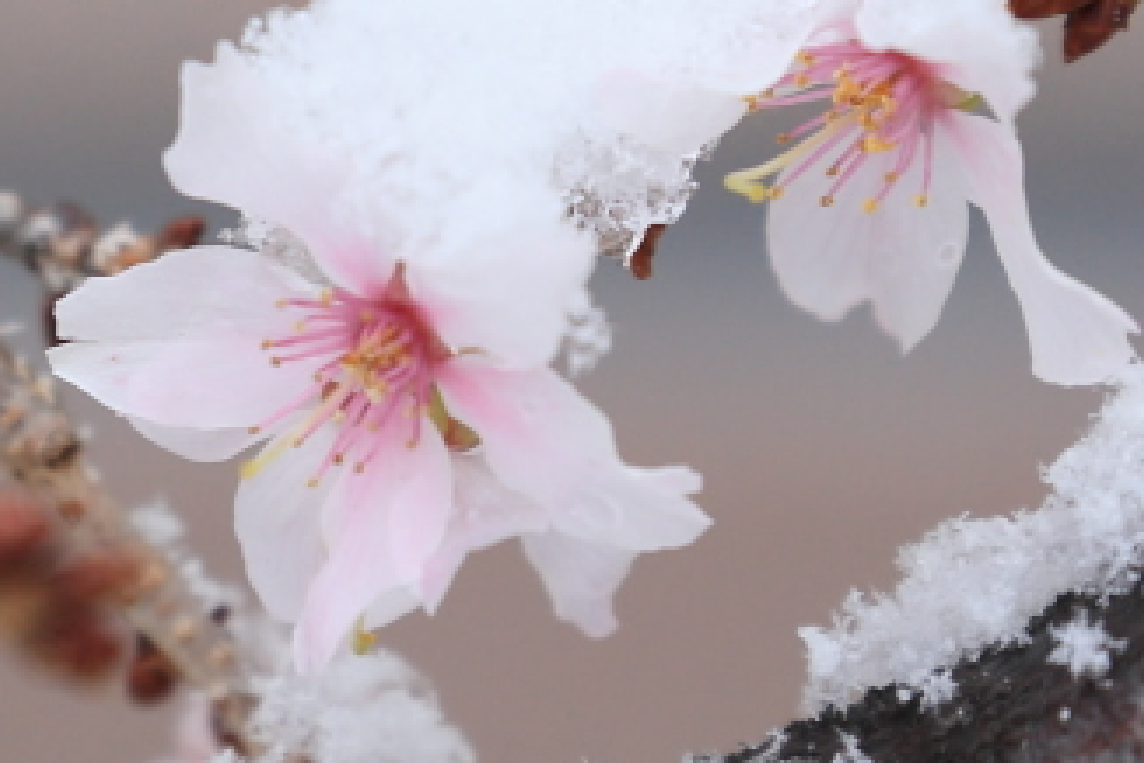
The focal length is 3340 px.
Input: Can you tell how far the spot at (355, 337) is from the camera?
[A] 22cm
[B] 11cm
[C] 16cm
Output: [C] 16cm
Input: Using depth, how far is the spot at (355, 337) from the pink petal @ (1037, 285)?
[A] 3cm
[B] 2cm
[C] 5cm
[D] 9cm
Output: [A] 3cm
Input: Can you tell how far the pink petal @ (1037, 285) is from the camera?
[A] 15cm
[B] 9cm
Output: [A] 15cm
